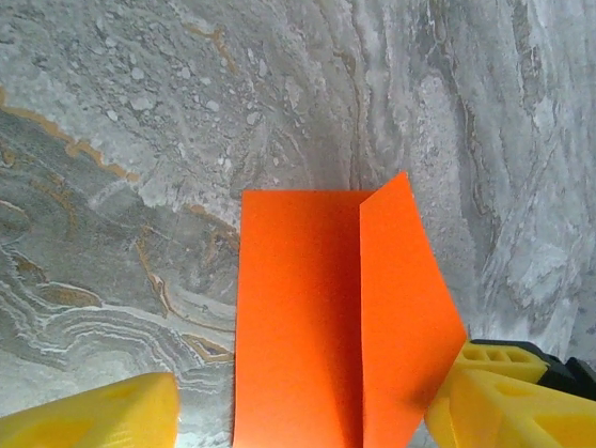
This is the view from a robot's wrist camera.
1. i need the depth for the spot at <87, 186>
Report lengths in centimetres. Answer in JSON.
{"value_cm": 11.1}
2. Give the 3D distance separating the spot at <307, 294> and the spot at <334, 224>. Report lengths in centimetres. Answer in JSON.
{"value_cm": 3.2}
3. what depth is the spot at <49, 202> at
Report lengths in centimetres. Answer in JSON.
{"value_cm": 10.5}
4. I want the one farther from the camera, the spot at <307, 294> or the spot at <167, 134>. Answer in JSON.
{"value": "spot at <307, 294>"}
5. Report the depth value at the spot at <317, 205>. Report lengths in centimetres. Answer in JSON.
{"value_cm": 17.0}
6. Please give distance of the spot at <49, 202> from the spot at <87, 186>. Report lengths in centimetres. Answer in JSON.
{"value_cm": 1.0}
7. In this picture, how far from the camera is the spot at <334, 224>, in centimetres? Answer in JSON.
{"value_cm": 17.5}
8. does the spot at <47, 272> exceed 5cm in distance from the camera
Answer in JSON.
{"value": true}
